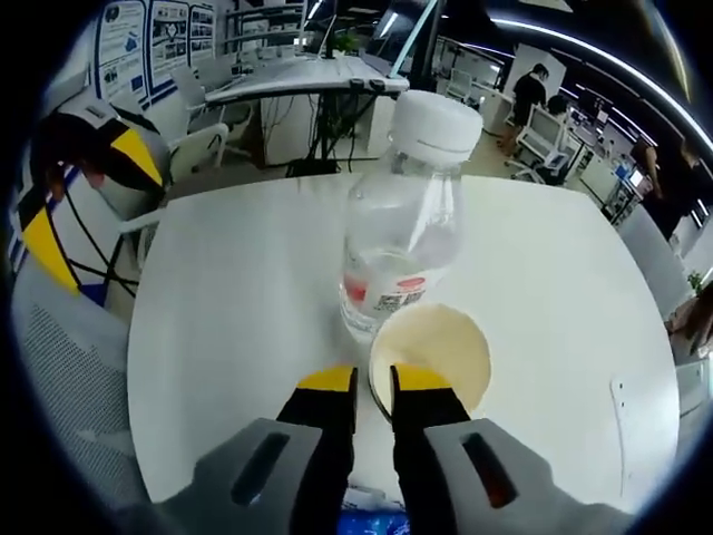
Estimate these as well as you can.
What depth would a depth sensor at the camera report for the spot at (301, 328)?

0.19 metres

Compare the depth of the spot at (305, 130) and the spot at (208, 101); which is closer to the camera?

the spot at (208, 101)

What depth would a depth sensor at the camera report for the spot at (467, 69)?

3.02 metres

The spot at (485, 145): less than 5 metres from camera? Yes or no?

yes

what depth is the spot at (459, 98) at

3.28 metres

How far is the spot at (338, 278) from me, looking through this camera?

0.22 metres

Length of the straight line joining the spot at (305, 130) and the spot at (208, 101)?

1.40 metres

